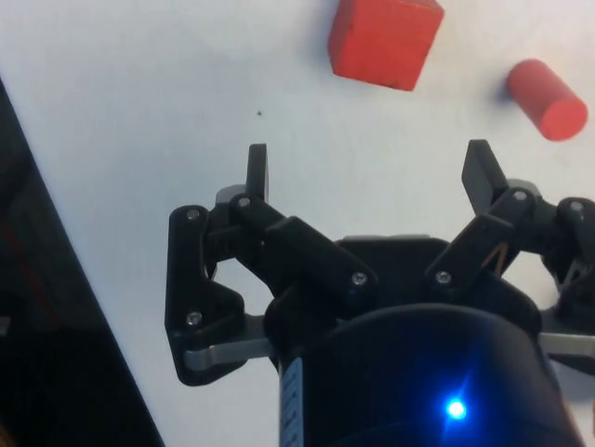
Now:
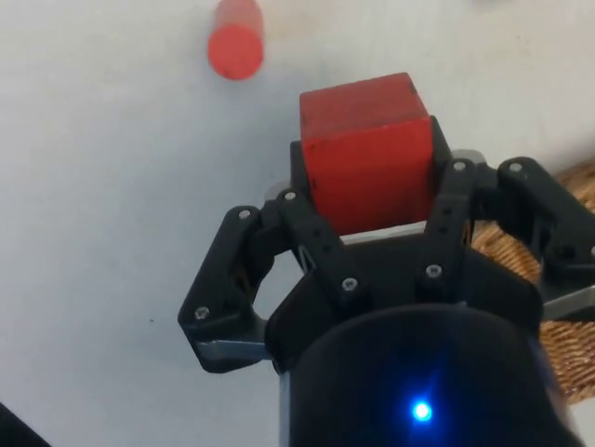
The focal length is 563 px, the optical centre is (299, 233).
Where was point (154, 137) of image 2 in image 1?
[404, 152]
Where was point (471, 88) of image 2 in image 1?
out of view
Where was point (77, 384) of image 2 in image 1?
hidden
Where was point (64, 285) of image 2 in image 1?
hidden
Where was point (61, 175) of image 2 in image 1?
[307, 161]
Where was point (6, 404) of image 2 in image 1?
[121, 343]
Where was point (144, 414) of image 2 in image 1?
[244, 379]
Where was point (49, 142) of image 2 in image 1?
[314, 132]
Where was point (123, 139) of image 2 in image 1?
[378, 146]
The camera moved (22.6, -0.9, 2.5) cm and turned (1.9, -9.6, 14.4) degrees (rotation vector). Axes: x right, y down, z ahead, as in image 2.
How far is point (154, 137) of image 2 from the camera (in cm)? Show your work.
In image 1: (404, 152)
Lens distortion: small
Corrected for the turn = (404, 152) rotated by (-1.9, 9.6, -14.4) degrees = (481, 131)
Disparity in x = 481 - 154 = 327 px
Pixels from centre = 481 - 299 = 182 px
Depth = (focal length · move right - pixels from centre · move ahead) / disparity = (563 · 22.6 - 182 · 2.5) / 327 = (12723.8 - 455) / 327 = 12268.8 / 327 = 37.5 cm
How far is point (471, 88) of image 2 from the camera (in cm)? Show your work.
In image 1: out of view, so can't triangulate
Estimated depth ≈ 36.7 cm
